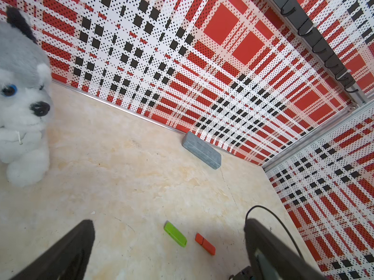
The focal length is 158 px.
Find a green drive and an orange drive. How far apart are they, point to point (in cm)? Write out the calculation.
Green drive: pixel (174, 233), depth ≈ 34.8 cm
Orange drive: pixel (204, 243), depth ≈ 37.2 cm
Difference across the image ≈ 8.0 cm
Depth difference = 37.2 − 34.8 = 2.4 cm
Straight-line distance = √(difference across the image² + depth difference²) = √(8.0² + 2.4²) = 8.4 cm
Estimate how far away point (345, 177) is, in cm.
63.4
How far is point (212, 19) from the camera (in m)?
0.417
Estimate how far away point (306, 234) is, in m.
0.682
